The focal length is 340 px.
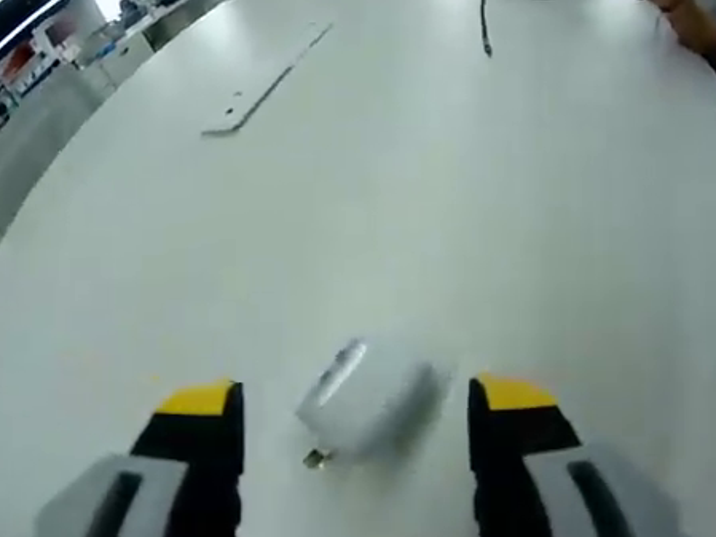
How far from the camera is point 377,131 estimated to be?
244 mm

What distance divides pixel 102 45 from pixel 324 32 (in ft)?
10.14

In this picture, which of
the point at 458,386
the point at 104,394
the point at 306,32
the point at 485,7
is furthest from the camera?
the point at 306,32

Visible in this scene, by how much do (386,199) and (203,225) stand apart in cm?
14.2

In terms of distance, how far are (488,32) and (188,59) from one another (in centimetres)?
54.8

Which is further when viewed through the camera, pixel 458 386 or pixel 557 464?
pixel 458 386

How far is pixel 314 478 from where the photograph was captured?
13.8 cm

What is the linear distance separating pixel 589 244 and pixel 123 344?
0.32 metres

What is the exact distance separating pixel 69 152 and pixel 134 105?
0.21m

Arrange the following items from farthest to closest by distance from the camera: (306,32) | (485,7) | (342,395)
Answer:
(306,32) > (485,7) > (342,395)

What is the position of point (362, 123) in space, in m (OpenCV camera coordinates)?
(0.004, -0.116, 0.253)

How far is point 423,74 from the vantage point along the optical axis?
0.27 meters

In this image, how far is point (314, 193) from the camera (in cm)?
22.6

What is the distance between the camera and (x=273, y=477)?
0.463ft

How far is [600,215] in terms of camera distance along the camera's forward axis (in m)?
0.16

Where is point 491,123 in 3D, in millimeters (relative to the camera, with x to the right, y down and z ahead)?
(102, -106, 221)

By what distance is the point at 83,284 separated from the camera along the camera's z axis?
0.816 ft

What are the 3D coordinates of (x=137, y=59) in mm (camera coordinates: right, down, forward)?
(-1537, -1394, 1619)

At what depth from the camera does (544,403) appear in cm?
8.6

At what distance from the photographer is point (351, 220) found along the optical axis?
0.679ft

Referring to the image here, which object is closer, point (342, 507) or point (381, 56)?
point (342, 507)

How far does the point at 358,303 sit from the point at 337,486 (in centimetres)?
9.6
